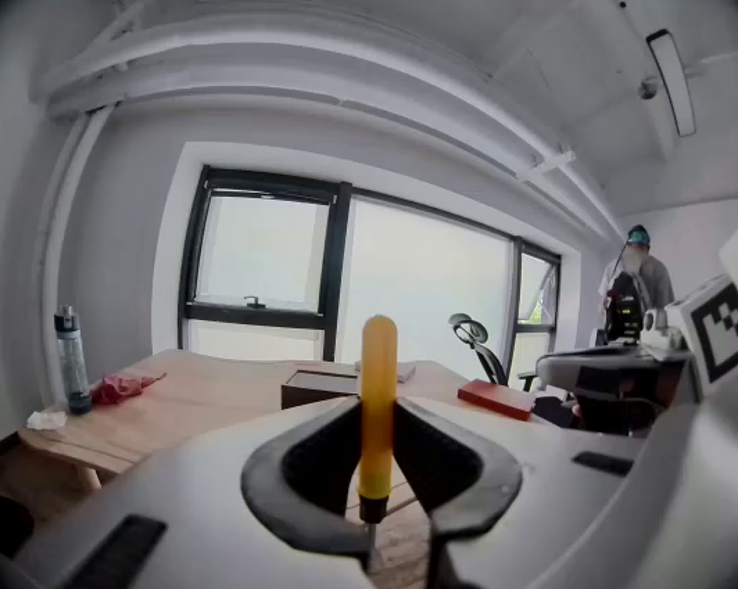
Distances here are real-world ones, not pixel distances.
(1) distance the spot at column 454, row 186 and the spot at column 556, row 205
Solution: 116.3 centimeters
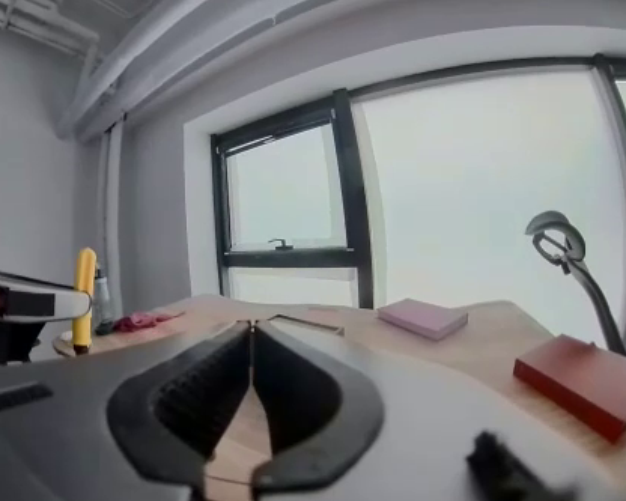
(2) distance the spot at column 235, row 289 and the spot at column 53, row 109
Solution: 215.6 centimeters
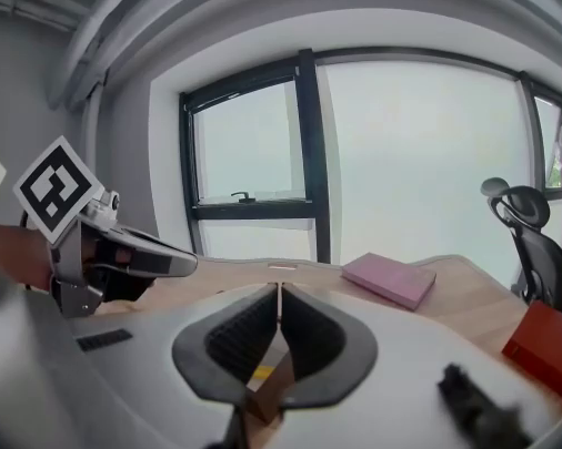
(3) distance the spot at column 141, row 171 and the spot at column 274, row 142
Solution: 85.8 centimeters
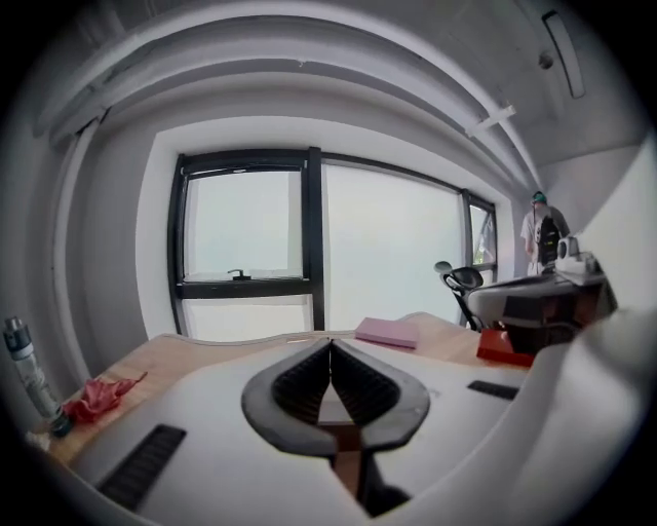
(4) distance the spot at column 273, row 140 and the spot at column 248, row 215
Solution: 49.5 centimeters
